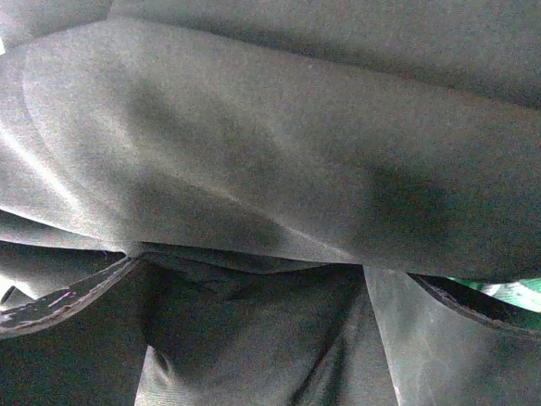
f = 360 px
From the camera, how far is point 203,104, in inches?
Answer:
~3.3 inches
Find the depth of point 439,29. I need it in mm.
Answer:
~81 millimeters
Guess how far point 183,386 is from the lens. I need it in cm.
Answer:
~12.8 centimeters
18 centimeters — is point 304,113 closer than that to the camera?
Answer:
yes
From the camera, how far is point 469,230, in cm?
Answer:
~8.4 centimeters
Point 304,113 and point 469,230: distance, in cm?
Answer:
~4.7 centimeters
